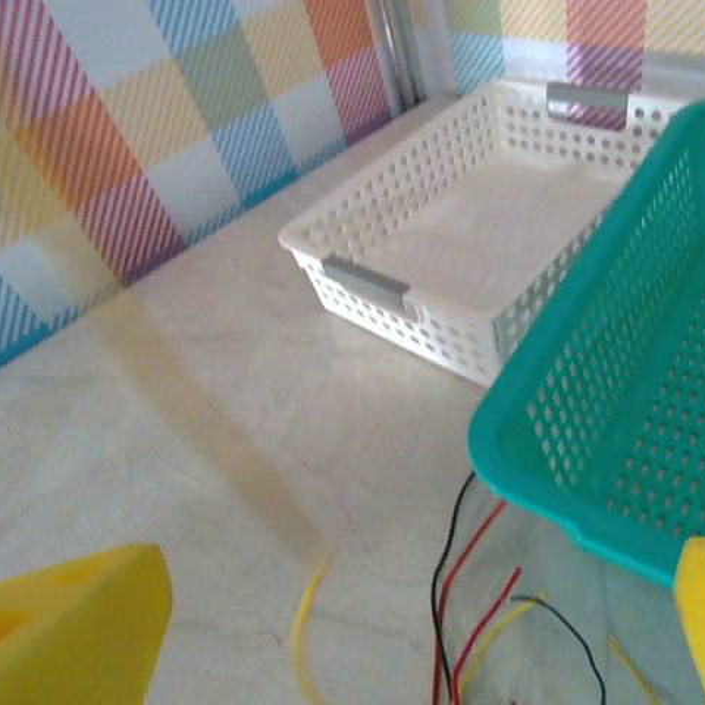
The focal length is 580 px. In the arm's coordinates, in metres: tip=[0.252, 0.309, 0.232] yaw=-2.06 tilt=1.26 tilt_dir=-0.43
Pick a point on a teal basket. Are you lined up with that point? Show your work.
Teal basket: pixel (693, 385)
Where the gripper would land if lowered vertically: below the image
Error right in the image ≈ 0.136 m
Error up in the image ≈ 0.204 m
Image right, in the arm's axes = (cos(yaw), sin(yaw)) = (cos(-2.06), sin(-2.06)) = (-0.470, -0.883)
Image up, in the arm's axes = (-sin(yaw), cos(yaw)) = (0.883, -0.470)
Move = error right · image right + error up · image up = 0.136 · (-0.470, -0.883) + 0.204 · (0.883, -0.470) = (0.116, -0.216) m
New position = tip + move = (0.252, 0.309) + (0.116, -0.216) = (0.368, 0.093) m
Length of the move = √(0.116² + (-0.216)²) = 0.245 m
Lined up (within 0.02 m)? 0.245 ≥ 0.02, so no
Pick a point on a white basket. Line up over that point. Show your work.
White basket: pixel (439, 250)
Where the gripper would land if lowered vertically: below the image
Error right in the image ≈ -0.020 m
Error up in the image ≈ 0.397 m
Image right, in the arm's axes = (cos(yaw), sin(yaw)) = (cos(-2.06), sin(-2.06)) = (-0.470, -0.883)
Image up, in the arm's axes = (-sin(yaw), cos(yaw)) = (0.883, -0.470)
Move = error right · image right + error up · image up = -0.020 · (-0.470, -0.883) + 0.397 · (0.883, -0.470) = (0.360, -0.169) m
New position = tip + move = (0.252, 0.309) + (0.360, -0.169) = (0.612, 0.140) m
Length of the move = √(0.360² + (-0.169)²) = 0.398 m
Lined up already (within 0.02 m)? 0.398 ≥ 0.02, so no
